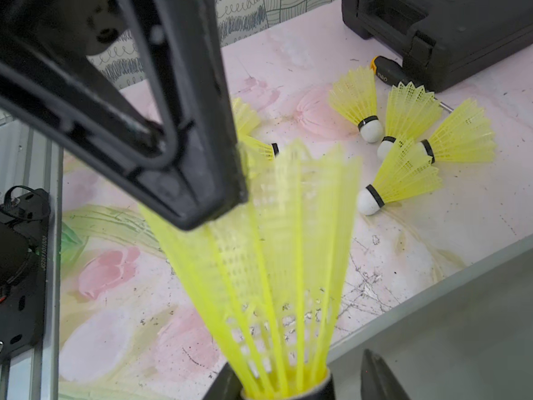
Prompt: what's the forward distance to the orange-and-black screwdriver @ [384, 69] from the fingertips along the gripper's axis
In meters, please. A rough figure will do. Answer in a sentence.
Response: To be level with the orange-and-black screwdriver @ [384, 69], the gripper must still advance 0.38 metres.

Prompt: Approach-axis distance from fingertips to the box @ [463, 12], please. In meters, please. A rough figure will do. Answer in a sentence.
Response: Along the gripper's pointing direction, the box @ [463, 12] lies ahead of the fingertips by 0.38 metres.

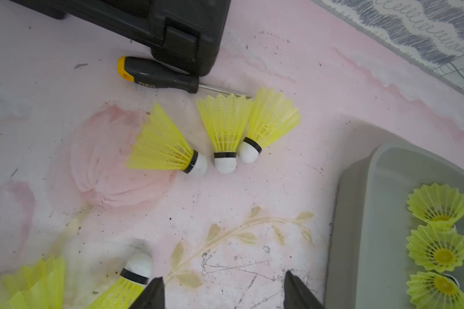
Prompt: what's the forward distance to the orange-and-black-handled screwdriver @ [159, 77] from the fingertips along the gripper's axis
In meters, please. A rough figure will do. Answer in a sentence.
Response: To be level with the orange-and-black-handled screwdriver @ [159, 77], the gripper must still advance 0.18 metres.

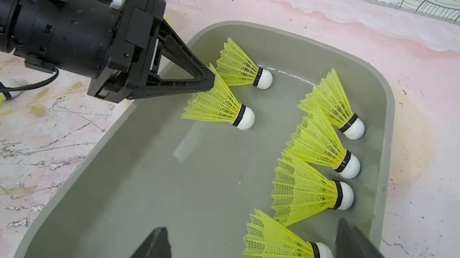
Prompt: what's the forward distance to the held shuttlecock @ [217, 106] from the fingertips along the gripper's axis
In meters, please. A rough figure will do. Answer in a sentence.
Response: To be level with the held shuttlecock @ [217, 106], the gripper must still advance 0.21 metres.

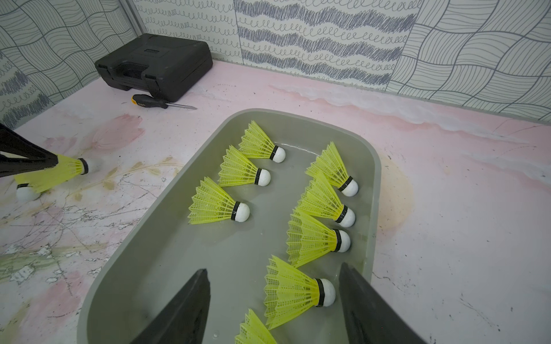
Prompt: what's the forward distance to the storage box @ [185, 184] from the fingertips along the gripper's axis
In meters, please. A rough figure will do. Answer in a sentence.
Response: To be level with the storage box @ [185, 184], the gripper must still advance 0.18 metres.

